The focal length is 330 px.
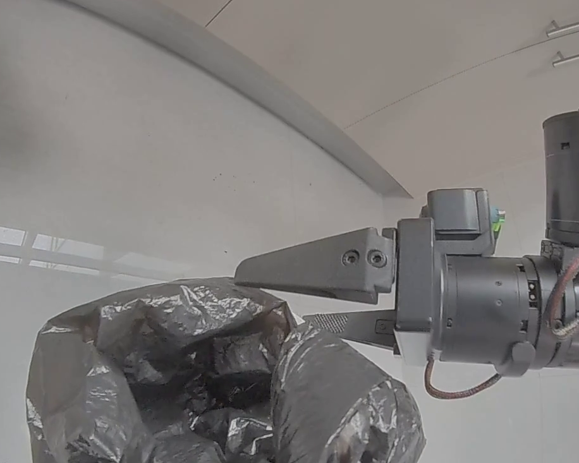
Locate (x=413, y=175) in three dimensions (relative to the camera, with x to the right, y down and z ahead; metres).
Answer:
(0.359, -0.174, 0.957)

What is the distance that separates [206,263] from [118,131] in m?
0.247

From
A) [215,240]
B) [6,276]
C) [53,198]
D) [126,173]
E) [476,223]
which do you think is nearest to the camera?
[476,223]

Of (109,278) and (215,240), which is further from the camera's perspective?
(215,240)

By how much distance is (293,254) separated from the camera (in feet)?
0.471

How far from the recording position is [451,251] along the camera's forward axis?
16.6cm

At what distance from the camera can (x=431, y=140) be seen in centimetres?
80.9

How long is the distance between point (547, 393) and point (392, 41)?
0.845 meters

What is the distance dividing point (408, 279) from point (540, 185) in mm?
939

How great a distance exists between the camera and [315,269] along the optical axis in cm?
13.5

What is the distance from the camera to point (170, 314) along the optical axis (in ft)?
0.397

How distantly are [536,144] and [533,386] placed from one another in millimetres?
625

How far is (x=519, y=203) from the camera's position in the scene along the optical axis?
32.51 inches

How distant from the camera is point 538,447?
569 mm

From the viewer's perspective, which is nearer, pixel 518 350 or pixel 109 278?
pixel 518 350

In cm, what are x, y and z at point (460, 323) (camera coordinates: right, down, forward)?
(8.0, 3.8, 13.7)

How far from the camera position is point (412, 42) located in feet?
1.845

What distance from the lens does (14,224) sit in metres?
0.326

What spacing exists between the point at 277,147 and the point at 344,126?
16.2cm

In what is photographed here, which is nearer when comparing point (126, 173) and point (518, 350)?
point (518, 350)

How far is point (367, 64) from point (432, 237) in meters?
0.589

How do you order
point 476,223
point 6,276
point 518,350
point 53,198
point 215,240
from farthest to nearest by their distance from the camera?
point 215,240
point 53,198
point 6,276
point 476,223
point 518,350

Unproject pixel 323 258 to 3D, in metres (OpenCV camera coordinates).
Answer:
(0.014, 0.011, 0.136)
